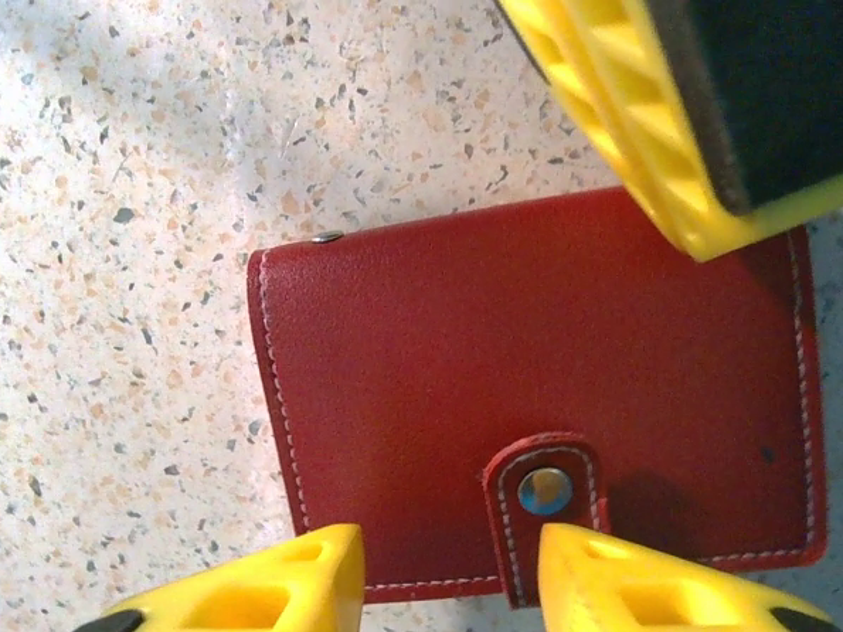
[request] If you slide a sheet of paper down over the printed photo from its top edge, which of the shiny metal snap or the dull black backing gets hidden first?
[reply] the dull black backing
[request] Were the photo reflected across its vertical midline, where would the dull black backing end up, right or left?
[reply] left
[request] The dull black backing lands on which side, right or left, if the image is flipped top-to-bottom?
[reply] right
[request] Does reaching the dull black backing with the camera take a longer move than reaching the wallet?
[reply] no
